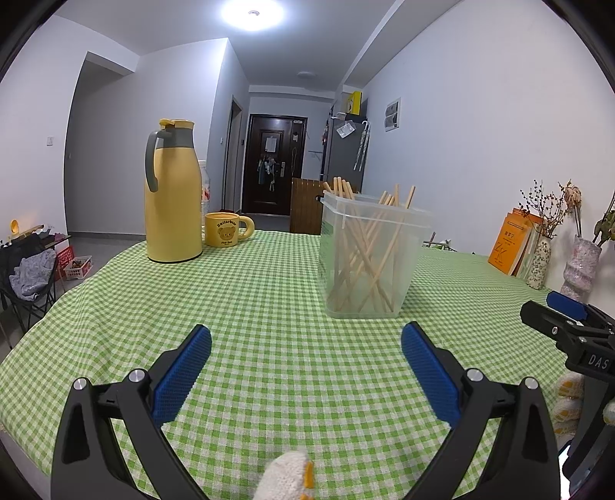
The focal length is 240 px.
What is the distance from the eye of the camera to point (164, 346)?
242mm

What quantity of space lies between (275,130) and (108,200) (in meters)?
3.416

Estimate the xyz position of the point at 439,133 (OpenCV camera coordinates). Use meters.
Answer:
(0.975, -0.917, 1.336)

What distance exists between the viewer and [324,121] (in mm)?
4300

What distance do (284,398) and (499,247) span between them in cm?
99.9

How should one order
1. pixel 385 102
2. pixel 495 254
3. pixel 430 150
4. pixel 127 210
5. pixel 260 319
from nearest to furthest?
pixel 260 319 < pixel 495 254 < pixel 430 150 < pixel 385 102 < pixel 127 210

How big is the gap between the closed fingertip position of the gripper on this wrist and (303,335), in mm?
189

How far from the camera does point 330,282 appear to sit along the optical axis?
1.120 ft

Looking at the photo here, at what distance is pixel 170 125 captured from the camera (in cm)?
38.1

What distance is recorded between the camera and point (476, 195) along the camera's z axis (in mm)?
1045

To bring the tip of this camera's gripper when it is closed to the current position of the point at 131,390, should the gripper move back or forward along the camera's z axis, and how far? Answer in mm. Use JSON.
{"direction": "back", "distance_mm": 77}

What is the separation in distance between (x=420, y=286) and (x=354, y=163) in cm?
292.8

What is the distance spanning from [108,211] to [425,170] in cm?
383.9

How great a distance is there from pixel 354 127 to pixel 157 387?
3.420m

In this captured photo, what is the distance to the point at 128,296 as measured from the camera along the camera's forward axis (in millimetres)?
319

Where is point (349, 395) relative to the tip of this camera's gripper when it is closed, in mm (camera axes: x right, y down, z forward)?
(47, 108, 86)

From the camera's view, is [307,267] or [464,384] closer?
[464,384]

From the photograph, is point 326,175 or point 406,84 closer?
point 406,84

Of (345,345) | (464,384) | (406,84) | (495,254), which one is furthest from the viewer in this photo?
(406,84)

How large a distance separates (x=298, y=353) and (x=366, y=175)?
306.6 centimetres

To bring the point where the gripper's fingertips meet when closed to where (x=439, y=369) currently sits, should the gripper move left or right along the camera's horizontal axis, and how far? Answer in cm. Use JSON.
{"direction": "right", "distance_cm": 5.1}

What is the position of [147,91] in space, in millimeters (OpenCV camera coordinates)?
(-2052, -2181, 1959)

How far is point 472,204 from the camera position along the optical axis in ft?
3.536

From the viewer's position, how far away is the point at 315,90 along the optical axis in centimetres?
380.5

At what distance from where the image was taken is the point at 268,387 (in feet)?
0.713

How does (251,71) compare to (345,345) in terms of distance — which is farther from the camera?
(251,71)

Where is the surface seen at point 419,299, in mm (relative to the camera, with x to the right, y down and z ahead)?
(232, 81, 436)
